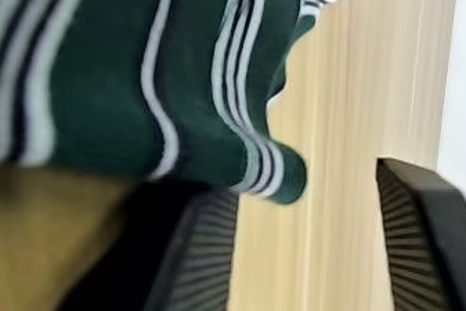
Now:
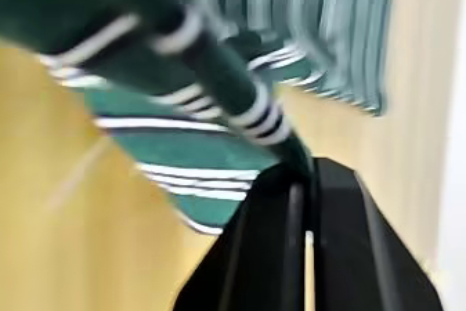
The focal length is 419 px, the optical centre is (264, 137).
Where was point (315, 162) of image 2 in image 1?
on the gripper
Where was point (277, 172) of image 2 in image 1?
on the gripper
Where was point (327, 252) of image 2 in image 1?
on the gripper
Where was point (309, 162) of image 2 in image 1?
on the gripper
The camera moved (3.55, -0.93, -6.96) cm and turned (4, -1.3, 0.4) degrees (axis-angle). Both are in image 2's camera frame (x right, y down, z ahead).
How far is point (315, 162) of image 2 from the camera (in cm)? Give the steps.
In image 1: it moves with the camera, so can't triangulate
Estimated depth ≈ 8.7 cm
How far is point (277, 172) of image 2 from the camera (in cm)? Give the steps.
In image 1: it moves with the camera, so can't triangulate
Estimated depth ≈ 8.5 cm
